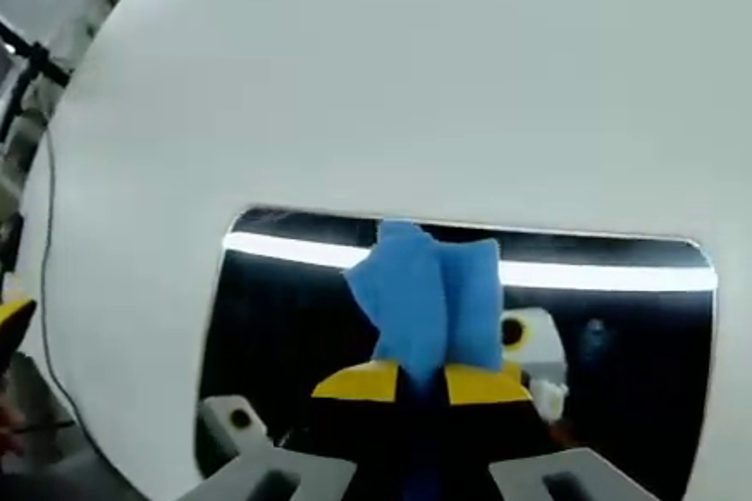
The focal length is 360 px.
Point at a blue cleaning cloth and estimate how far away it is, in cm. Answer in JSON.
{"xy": [427, 293], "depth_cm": 10.8}
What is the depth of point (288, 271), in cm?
16.0
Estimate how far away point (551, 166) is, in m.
0.15
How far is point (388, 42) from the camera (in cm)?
20.1
